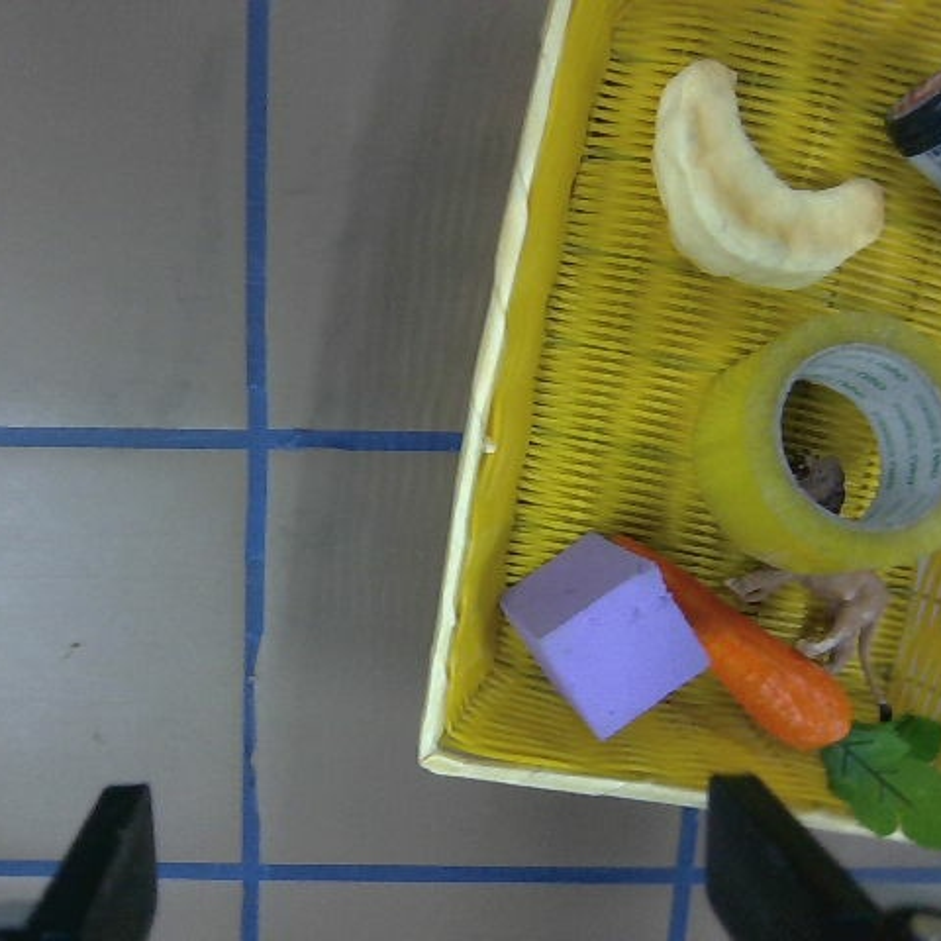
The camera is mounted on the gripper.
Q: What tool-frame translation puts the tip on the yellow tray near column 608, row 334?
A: 10.7 cm right, 9.5 cm up, 29.1 cm forward
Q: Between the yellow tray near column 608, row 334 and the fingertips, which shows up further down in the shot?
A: the fingertips
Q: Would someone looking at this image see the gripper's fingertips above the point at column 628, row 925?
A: yes
